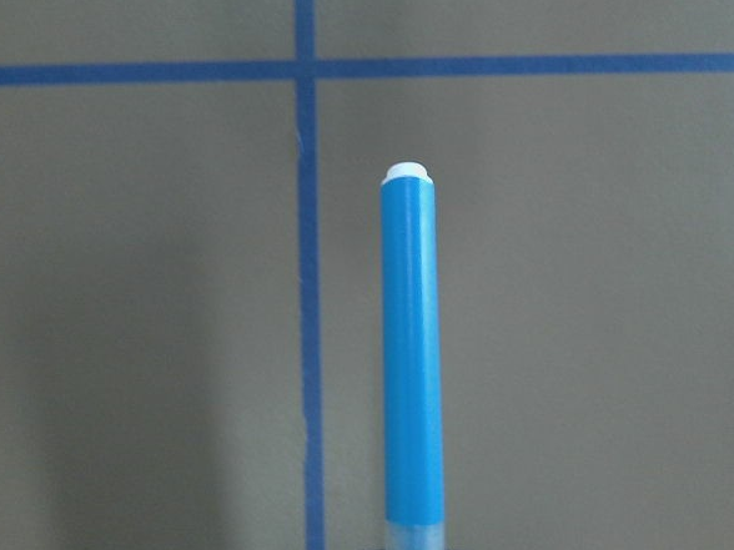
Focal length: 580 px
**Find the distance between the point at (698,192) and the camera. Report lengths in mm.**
roughly 317 mm

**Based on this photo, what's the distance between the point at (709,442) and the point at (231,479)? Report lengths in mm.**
roughly 270 mm

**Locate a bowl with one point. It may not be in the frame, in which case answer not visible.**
not visible

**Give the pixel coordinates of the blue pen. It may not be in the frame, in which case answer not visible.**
(412,349)

